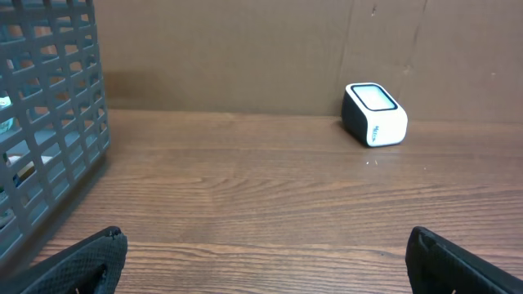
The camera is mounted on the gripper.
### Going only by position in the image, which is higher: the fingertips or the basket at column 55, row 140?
The basket at column 55, row 140.

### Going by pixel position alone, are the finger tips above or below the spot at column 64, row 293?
Above.

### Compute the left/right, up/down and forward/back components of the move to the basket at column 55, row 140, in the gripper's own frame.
Left 22.4 centimetres, down 4.5 centimetres and forward 18.8 centimetres.

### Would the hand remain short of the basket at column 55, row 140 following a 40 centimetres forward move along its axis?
No.

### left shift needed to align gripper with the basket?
Yes.

